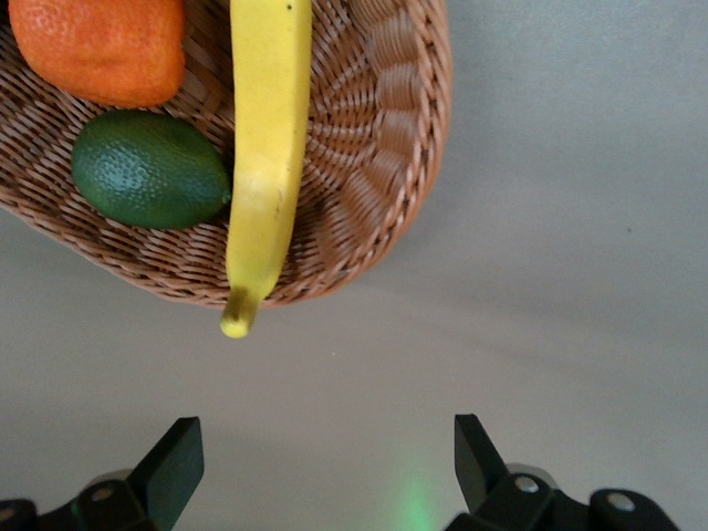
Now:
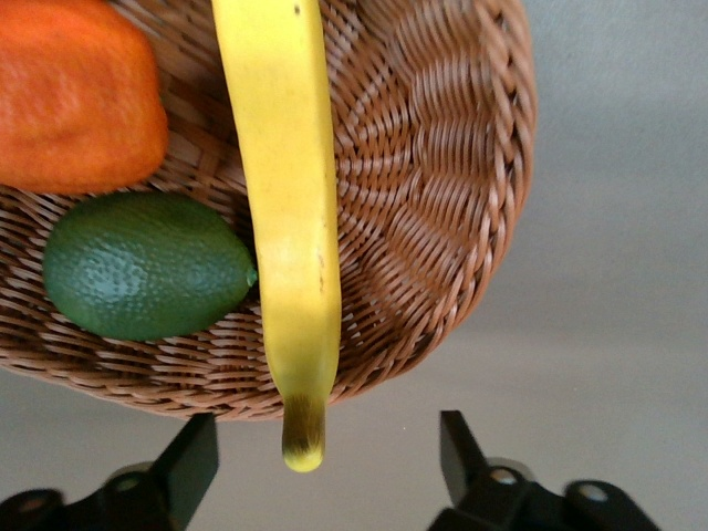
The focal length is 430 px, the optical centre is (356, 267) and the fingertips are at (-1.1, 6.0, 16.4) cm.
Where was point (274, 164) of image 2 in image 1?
[257, 114]
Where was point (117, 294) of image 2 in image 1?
[124, 186]
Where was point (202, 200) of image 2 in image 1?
[202, 130]
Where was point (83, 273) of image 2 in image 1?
[102, 165]
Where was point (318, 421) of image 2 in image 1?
[251, 307]
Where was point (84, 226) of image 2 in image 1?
[108, 130]
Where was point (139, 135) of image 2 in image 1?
[161, 72]
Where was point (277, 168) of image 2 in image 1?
[259, 117]
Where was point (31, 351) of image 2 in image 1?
[52, 216]
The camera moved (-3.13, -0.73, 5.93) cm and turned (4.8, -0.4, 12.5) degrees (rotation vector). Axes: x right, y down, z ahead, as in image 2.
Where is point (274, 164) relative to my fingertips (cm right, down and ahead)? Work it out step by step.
Same point in image 1: (257, 114)
Lens distortion: small
Corrected for the turn = (257, 114) rotated by (-4.8, 0.4, -12.5) degrees = (236, 177)
Shift in x = 236 - 274 = -38 px
Pixels from centre = 236 - 356 = -120 px
Depth = (focal length * move right - pixels from centre * move ahead) / shift = (430 * (-3.13) - (-120) * 5.93) / (-38) = (-1345.9 - (-711.6)) / (-38) = -634.3 / (-38) = 16.7 cm
Right of the camera = (x - centre x) * depth / focal length = (274 - 356) * 16.7 / 430 = -3.2 cm
Down from the camera = (y - centre y) * depth / focal length = (164 - 267) * 16.7 / 430 = -4.0 cm
From the fingertips = (right, down, depth) - fingertips = (-3.2, -4.0, 16.7) - (-1.1, 6.0, 16.4) = (-2.1, -10.0, 0.3) cm
If I closed now, would that point be between the fingertips? no
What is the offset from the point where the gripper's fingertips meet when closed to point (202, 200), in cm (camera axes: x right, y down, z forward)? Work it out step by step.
Same point in image 1: (202, 130)
Lens distortion: small, but the parallax is too slight for a reliable depth
Depth ≈ 20.7 cm
Right of the camera = (x - centre x) * depth / focal length = (202 - 356) * 20.7 / 430 = -7.4 cm
Down from the camera = (y - centre y) * depth / focal length = (200 - 267) * 20.7 / 430 = -3.2 cm
From the fingertips = (right, down, depth) - fingertips = (-7.4, -3.2, 20.7) - (-1.1, 6.0, 16.4) = (-6.3, -9.2, 4.3) cm
If I closed now, would that point be between the fingertips? no
